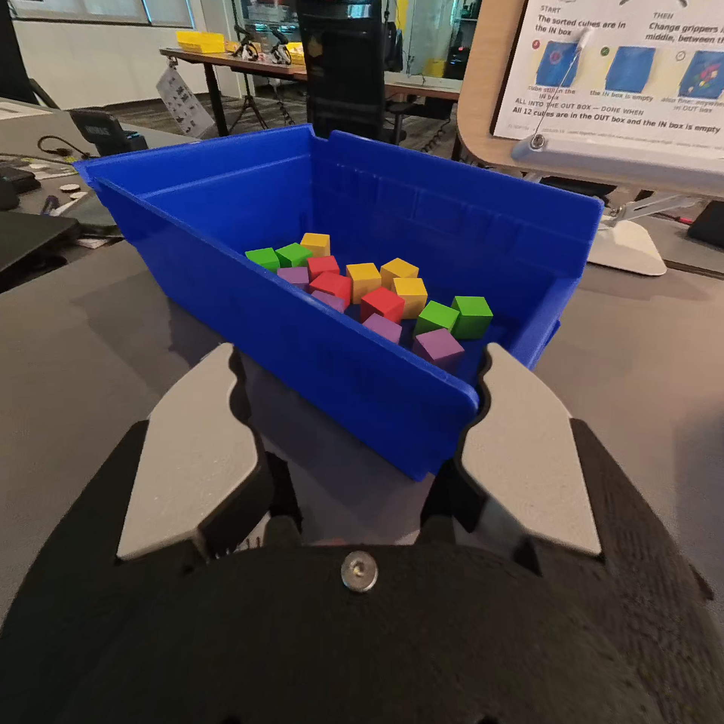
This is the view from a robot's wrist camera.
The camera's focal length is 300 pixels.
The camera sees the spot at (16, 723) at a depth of 4 centimeters.
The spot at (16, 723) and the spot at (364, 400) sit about 12 centimeters from each other.
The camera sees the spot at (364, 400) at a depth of 14 centimeters.
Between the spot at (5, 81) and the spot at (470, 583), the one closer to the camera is the spot at (470, 583).
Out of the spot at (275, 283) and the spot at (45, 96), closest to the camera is the spot at (275, 283).
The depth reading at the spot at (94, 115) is 49 centimeters.
